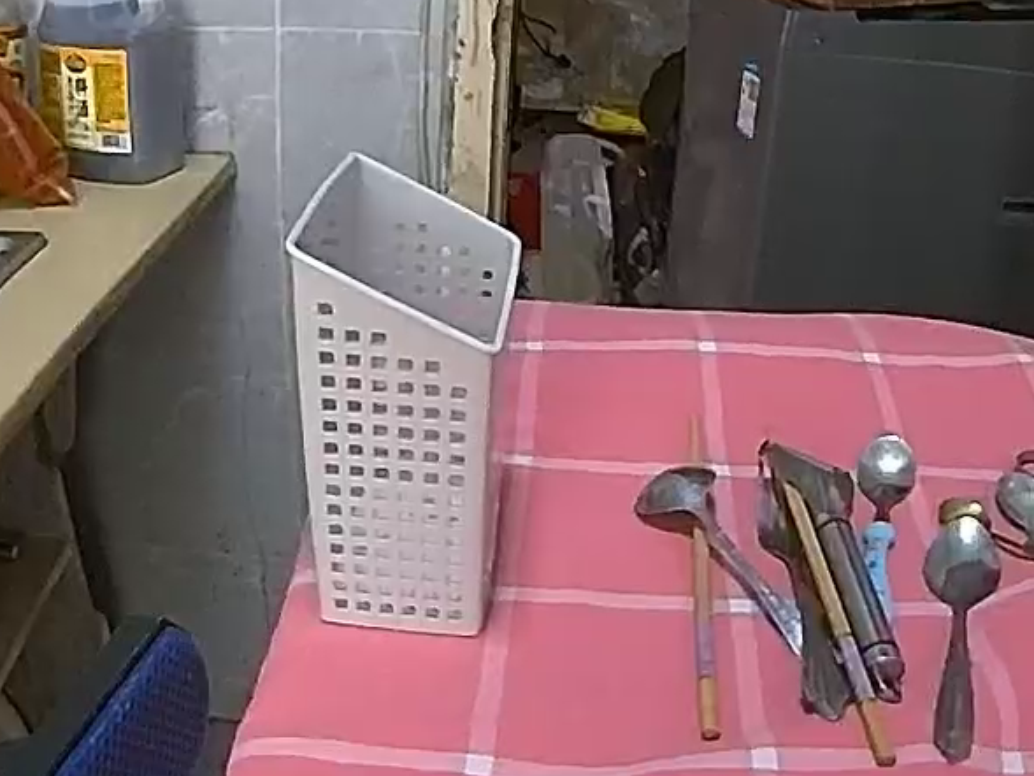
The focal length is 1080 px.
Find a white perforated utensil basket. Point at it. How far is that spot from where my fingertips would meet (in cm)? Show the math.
Where the fingertips would meet: pixel (653, 601), depth: about 13.1 cm
White perforated utensil basket: pixel (404, 359), depth: about 37.1 cm
Ahead = object depth - fingertip depth = 37.1 - 13.1 = 24.0 cm
Right of the fingertips: about -8.7 cm
Down from the fingertips: about -2.1 cm
Distance = sqrt(ahead^2 + right^2 + down^2) = sqrt(24.0^2 + (-8.7)^2 + (-2.1)^2) = 25.6 cm
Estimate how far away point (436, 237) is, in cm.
46.7
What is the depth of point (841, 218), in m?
1.42
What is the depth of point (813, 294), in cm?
146.7
